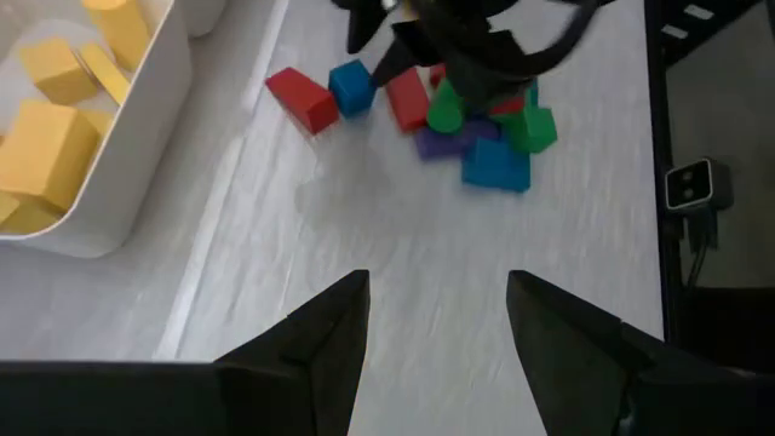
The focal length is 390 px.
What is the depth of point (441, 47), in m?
0.200
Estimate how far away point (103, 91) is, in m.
0.294
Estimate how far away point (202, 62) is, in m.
0.330
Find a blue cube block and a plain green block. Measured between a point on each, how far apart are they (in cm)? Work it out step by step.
Blue cube block: pixel (351, 89), depth ≈ 32.0 cm
Plain green block: pixel (445, 110), depth ≈ 32.5 cm
Offset in the image plane ≈ 7.9 cm
Depth offset = 32.5 − 32.0 = 0.5 cm
Total distance = √(offset in the image plane² + depth offset²) = √(7.9² + 0.5²) = 7.9 cm
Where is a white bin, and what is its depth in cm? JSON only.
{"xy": [92, 229], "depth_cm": 22.3}
